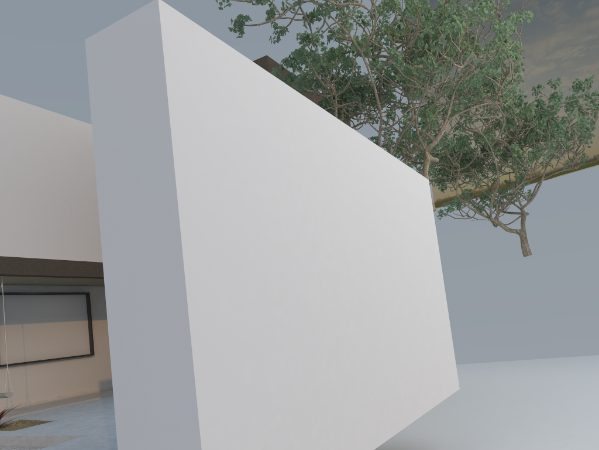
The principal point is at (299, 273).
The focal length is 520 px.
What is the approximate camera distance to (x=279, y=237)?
9.29 feet

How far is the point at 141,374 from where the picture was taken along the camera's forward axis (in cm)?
223

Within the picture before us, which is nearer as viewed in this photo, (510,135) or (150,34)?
(150,34)

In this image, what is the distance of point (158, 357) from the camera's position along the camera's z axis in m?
2.19

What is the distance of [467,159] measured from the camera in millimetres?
14115

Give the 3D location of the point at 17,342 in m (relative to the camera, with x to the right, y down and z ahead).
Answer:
(-5.04, 1.22, 9.24)

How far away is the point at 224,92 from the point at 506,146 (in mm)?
13235

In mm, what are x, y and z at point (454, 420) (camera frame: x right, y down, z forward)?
(2136, 2011, 7102)

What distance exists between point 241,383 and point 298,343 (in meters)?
0.56

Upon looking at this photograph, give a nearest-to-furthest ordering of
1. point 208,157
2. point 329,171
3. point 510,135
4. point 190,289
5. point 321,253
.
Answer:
point 190,289, point 208,157, point 321,253, point 329,171, point 510,135

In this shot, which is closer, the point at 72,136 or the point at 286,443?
the point at 286,443

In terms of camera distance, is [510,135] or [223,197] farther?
[510,135]

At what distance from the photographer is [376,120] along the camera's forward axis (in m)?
9.32

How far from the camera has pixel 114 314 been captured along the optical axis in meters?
2.33

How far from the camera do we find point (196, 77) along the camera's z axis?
2.40 meters

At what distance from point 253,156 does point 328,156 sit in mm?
969

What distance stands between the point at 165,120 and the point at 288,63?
6624mm

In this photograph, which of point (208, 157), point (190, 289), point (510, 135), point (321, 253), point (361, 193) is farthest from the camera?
point (510, 135)

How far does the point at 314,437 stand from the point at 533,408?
5556 millimetres

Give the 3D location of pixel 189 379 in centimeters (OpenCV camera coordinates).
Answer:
(-44, 43, 210)

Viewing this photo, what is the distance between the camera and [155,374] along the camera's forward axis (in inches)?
86.2

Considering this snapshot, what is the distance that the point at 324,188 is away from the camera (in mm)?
3429

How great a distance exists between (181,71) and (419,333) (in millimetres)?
3256
